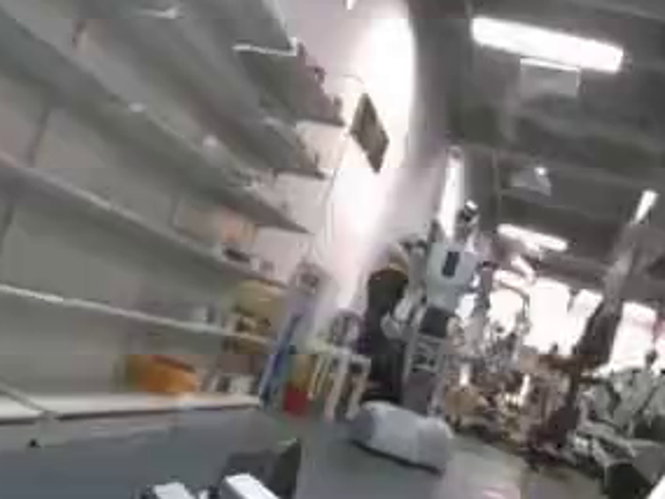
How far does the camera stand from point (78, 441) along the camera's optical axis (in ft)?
8.647

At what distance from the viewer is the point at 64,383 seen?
287.1cm

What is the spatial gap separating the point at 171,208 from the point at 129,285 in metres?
0.400

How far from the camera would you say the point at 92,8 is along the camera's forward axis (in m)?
2.587

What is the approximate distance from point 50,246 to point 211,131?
3.774 ft

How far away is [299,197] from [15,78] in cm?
252.3

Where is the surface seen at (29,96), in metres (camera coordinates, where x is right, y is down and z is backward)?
(-0.877, -0.443, -2.374)

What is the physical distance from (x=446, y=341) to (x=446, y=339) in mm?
15

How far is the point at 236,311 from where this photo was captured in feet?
13.863

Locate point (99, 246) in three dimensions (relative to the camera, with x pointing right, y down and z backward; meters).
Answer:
(-0.829, -0.010, -2.885)

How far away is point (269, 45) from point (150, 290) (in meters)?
1.185

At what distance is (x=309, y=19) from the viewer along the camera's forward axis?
4439 mm

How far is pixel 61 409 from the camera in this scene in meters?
2.579

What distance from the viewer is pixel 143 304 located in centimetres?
330.0

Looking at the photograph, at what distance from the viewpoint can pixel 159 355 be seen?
11.555 ft

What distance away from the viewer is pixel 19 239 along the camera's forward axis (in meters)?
2.483

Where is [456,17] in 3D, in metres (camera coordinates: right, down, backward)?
(1.119, -2.074, -6.908)
